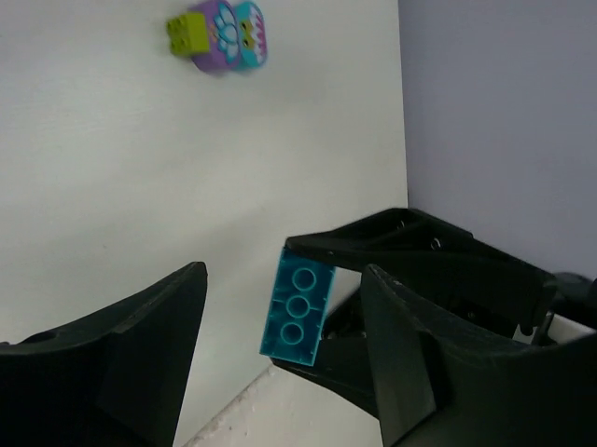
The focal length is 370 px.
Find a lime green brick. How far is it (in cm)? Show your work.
Pixel: (187, 30)
Edges: (170, 38), (206, 31)
Span in pixels = sqrt((206 - 170)**2 + (38 - 31)**2) = 37 px
Physical span ~ 3.4 cm
Depth = focal length * physical span / span in pixels = 370 * 3.4 / 37 = 34.0 cm
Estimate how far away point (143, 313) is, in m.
0.092
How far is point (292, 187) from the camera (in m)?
0.493
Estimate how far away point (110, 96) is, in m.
0.303
